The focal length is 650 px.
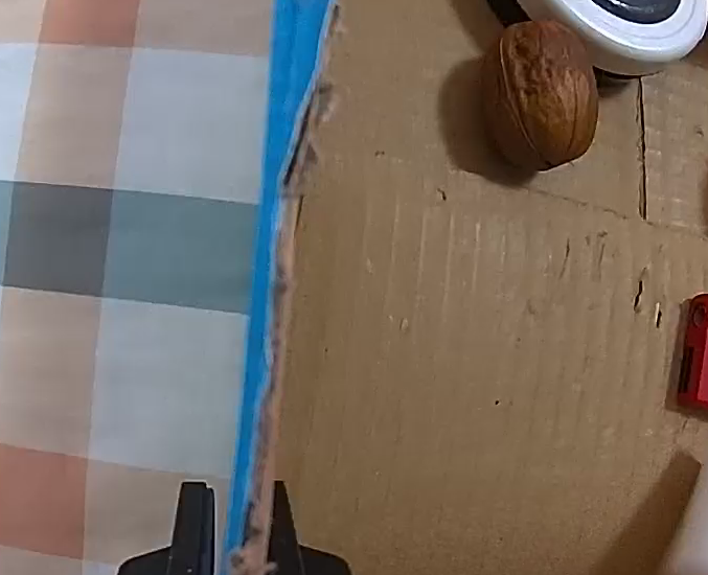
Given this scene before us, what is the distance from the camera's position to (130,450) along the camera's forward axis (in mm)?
159

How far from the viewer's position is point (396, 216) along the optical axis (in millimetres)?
171

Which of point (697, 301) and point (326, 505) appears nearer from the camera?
point (326, 505)

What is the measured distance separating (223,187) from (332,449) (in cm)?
7.5

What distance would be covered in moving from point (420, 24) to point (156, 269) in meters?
0.105

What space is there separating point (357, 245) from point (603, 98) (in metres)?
0.099

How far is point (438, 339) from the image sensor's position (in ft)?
0.557

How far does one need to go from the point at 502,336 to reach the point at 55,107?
5.51 inches

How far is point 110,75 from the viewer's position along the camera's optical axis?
16.6 cm

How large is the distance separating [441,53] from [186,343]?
11.1 centimetres

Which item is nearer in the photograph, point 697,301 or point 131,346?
point 131,346

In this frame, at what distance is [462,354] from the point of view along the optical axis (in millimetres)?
171

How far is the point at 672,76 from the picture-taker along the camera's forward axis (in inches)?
7.84

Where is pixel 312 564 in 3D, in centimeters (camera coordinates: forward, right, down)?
(9.2, -0.5, 4.2)

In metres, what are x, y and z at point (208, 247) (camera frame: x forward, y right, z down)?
(0.167, -0.038, -0.011)

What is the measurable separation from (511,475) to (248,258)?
9.4 centimetres

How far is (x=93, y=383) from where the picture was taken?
0.159 metres

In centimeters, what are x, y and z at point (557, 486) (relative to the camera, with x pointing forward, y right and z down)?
(17.3, 6.1, 5.5)

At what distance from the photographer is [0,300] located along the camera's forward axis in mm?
155

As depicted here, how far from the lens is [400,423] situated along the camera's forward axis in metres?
0.166
